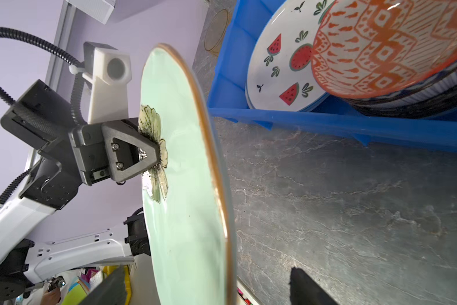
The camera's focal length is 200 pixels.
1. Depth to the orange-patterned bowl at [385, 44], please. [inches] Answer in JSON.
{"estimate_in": 7.2}
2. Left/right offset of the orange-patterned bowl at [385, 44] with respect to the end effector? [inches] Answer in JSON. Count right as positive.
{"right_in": 6.7}
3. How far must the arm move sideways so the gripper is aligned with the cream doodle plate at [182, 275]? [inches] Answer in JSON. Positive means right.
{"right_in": -0.5}
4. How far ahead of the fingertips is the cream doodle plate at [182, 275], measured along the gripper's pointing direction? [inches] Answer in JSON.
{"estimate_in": 0.5}
